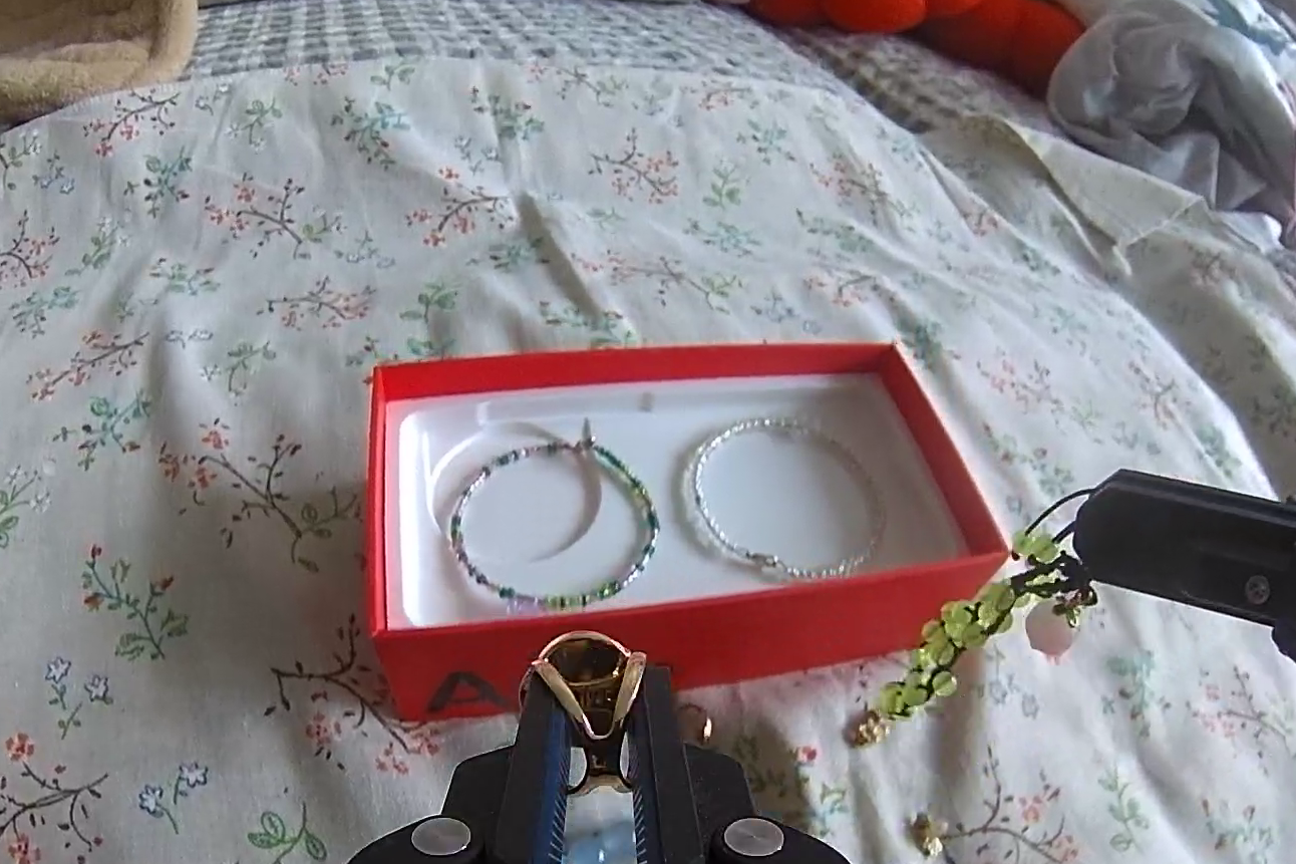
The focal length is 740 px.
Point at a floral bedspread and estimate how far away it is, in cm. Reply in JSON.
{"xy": [91, 676], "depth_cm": 18.7}
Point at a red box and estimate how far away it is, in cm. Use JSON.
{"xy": [464, 667], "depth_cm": 18.1}
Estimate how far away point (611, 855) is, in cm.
18.8
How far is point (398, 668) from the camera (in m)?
0.176
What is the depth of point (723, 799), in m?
0.088
